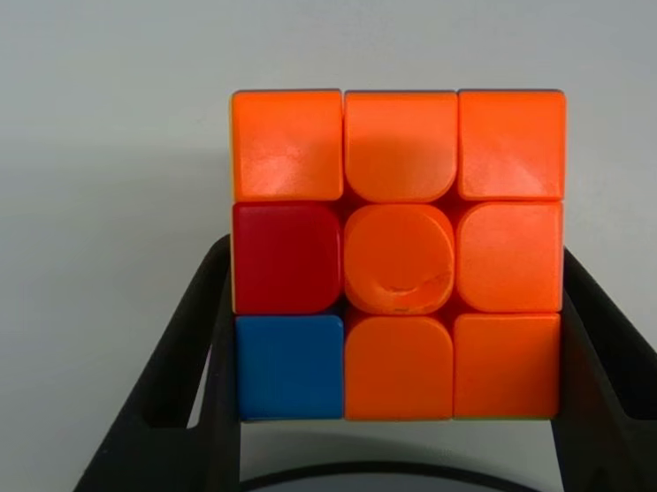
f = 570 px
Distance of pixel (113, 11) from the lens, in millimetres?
179mm
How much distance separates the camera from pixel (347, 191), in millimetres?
104mm
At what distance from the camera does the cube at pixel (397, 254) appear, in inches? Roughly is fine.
4in
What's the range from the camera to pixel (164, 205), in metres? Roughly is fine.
0.18m
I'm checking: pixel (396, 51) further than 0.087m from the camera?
yes
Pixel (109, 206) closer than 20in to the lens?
yes
